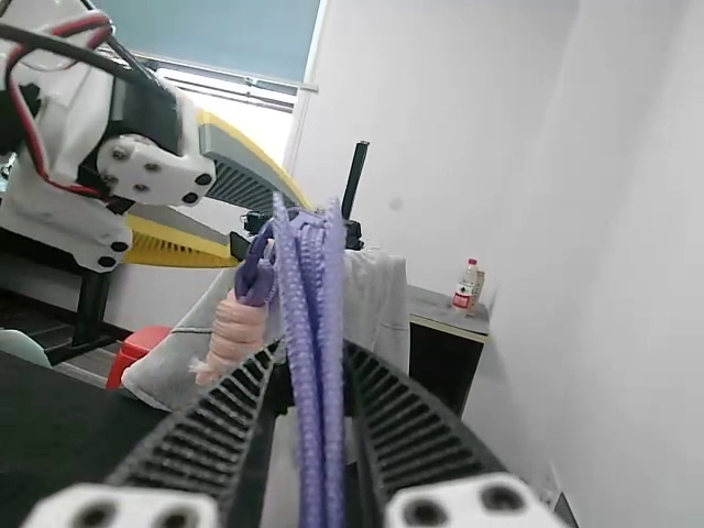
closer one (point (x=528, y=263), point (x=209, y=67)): point (x=528, y=263)
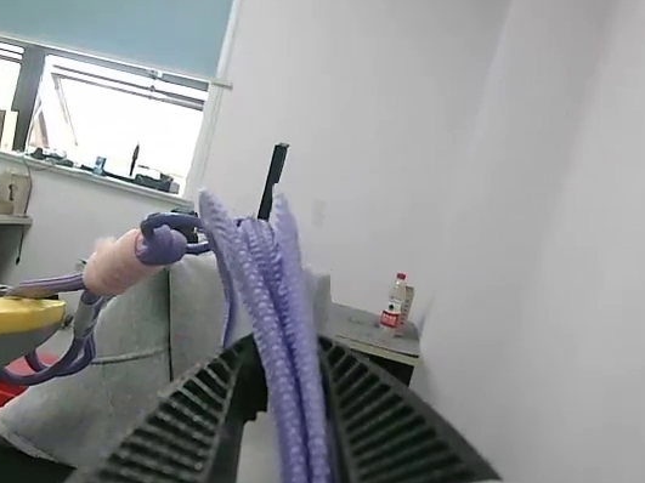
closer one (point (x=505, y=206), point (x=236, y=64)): point (x=505, y=206)
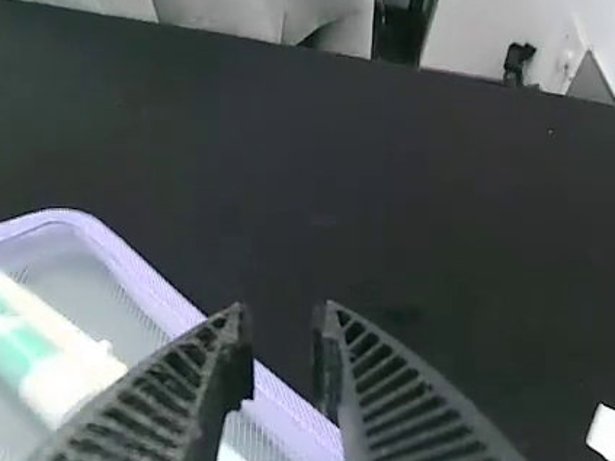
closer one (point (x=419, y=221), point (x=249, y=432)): point (x=249, y=432)
